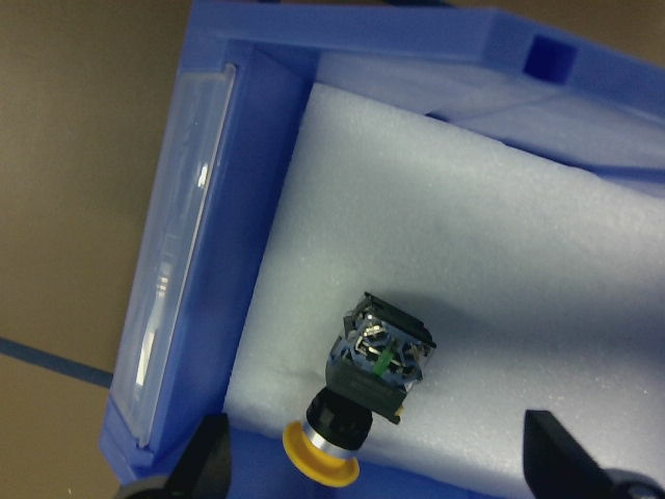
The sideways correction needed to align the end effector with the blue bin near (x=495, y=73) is 2.6cm to the right.
